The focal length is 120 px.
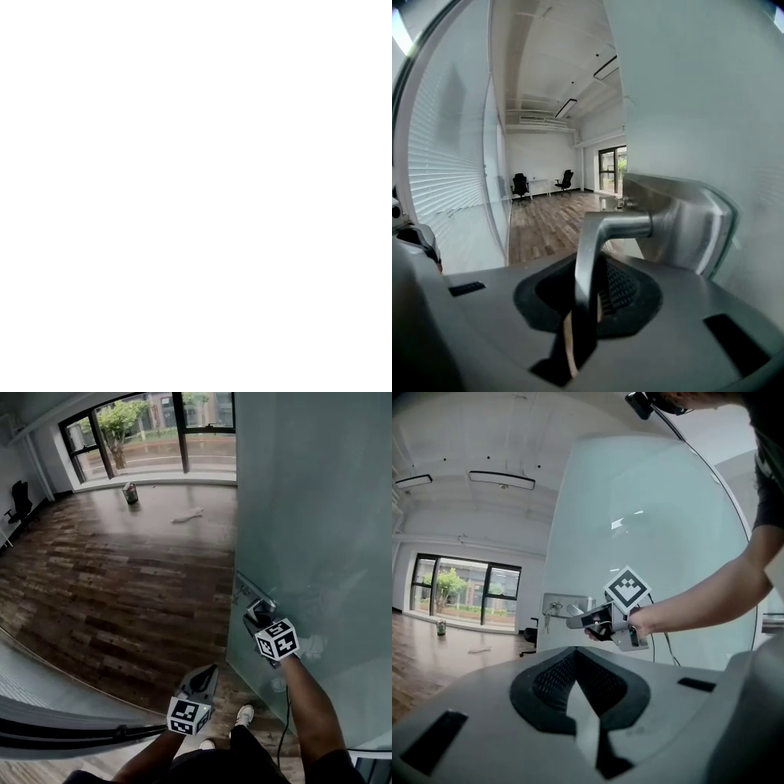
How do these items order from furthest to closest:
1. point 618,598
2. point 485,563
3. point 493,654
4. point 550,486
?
point 485,563, point 550,486, point 493,654, point 618,598

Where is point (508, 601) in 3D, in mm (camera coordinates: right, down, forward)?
(-2168, 371, 2698)

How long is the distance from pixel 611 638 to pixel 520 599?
299.4 centimetres

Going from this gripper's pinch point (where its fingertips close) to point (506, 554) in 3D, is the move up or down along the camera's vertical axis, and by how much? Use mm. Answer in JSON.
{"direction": "up", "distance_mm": 965}

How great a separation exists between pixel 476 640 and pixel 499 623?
980mm

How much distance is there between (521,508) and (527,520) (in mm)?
392

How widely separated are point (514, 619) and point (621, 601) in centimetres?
314.8

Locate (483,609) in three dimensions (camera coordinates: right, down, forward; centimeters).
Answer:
(-277.4, 57.5, 234.7)

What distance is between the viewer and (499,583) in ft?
8.57

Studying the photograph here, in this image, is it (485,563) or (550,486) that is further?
(485,563)

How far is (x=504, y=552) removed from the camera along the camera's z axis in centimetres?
254.0

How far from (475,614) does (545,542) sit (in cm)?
281.4

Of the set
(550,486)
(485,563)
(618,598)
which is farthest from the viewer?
(485,563)

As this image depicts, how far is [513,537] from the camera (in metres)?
2.47

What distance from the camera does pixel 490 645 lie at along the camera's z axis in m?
1.62

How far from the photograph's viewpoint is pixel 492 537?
219.6cm

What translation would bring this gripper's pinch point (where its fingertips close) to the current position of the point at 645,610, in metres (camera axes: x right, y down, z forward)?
(0.125, -0.008, 0.117)

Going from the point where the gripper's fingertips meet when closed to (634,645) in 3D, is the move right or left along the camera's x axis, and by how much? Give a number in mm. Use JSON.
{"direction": "right", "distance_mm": 103}

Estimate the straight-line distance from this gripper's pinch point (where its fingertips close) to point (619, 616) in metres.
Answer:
0.12

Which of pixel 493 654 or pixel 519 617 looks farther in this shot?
pixel 519 617

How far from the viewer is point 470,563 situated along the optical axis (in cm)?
222.1

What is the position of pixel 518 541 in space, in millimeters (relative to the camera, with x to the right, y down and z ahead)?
(-1761, -1233, 2538)

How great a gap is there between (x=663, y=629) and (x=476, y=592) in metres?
3.77

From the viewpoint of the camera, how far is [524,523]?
2603 millimetres

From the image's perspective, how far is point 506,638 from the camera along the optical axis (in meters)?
2.18

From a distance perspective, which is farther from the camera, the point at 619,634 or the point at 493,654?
the point at 493,654

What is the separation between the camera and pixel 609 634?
0.835 feet
